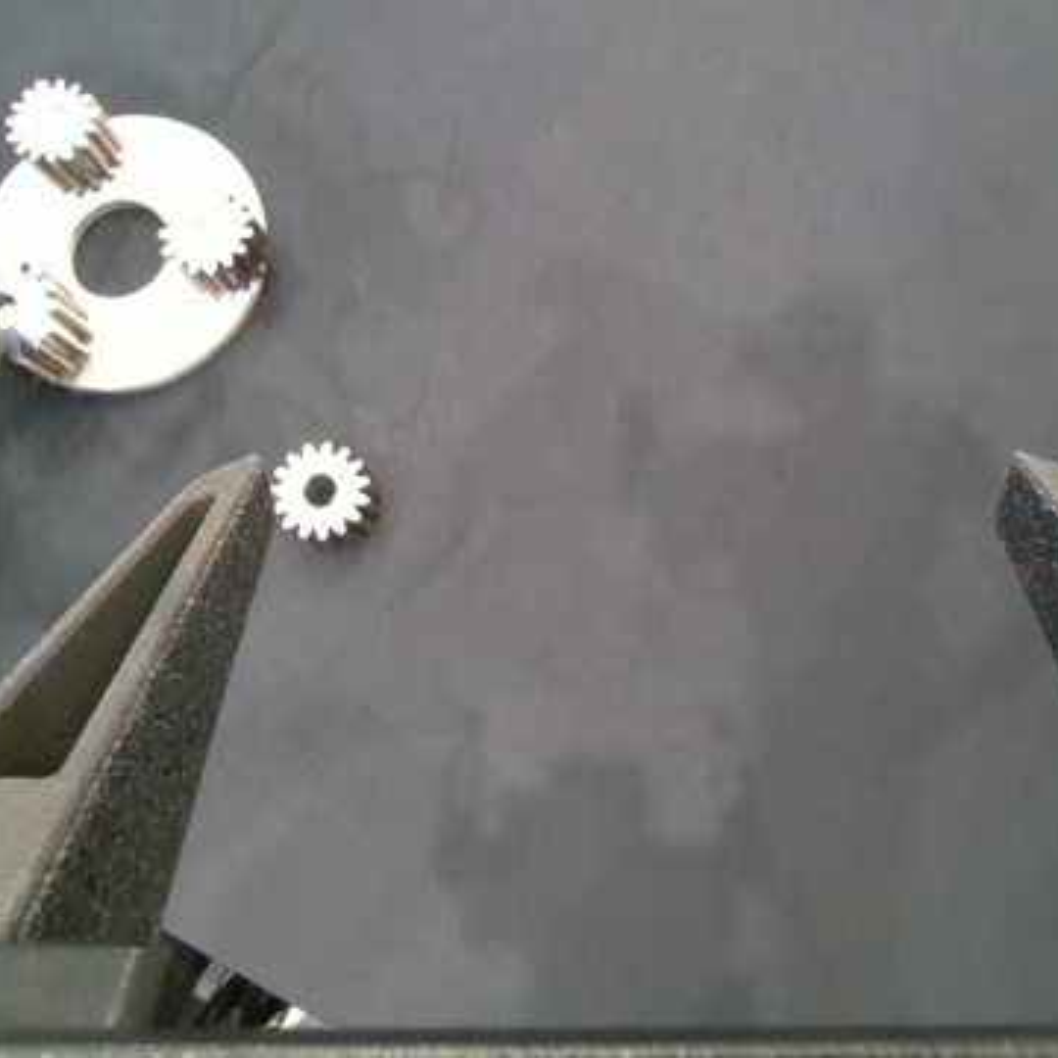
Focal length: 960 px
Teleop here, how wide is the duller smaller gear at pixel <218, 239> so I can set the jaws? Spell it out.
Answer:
Four centimetres
